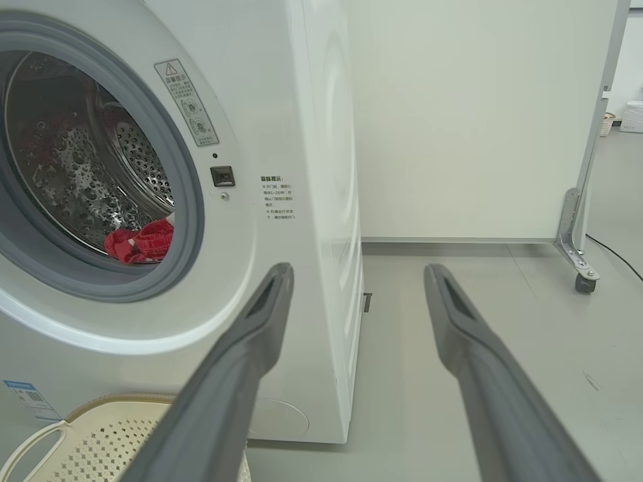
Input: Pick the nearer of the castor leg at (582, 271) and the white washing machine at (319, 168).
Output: the white washing machine
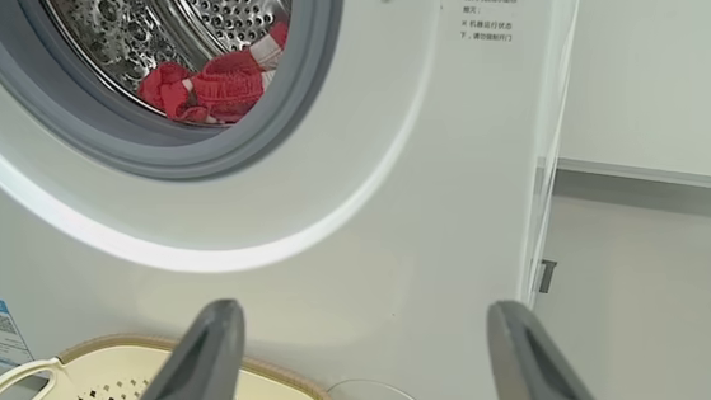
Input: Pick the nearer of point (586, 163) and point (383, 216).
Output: point (383, 216)
